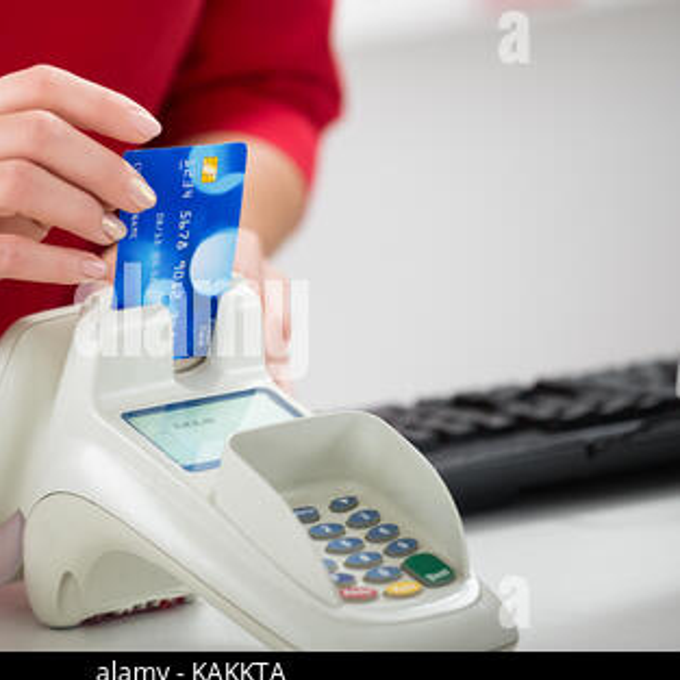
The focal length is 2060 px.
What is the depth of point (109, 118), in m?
0.766
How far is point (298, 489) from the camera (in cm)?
76.1
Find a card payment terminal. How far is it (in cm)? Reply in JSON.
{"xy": [198, 492], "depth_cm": 74.3}
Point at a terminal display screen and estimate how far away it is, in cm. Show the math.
Pixel: (207, 424)
Opposite edges: (146, 437), (292, 407)
Apparent span = √((292 - 146)² + (437 - 407)²) = 149 px
Real span ≈ 5.7 cm
Distance = focal length × real span / apparent span = 2060 × 5.7 / 149 = 78.8 cm
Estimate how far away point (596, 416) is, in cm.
96.8
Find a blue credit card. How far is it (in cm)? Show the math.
Pixel: (183, 237)
Opposite edges: (174, 357), (196, 146)
Apparent span = √((196 - 174)² + (357 - 146)²) = 212 px
Real span ≈ 7.9 cm
Distance = focal length × real span / apparent span = 2060 × 7.9 / 212 = 76.8 cm
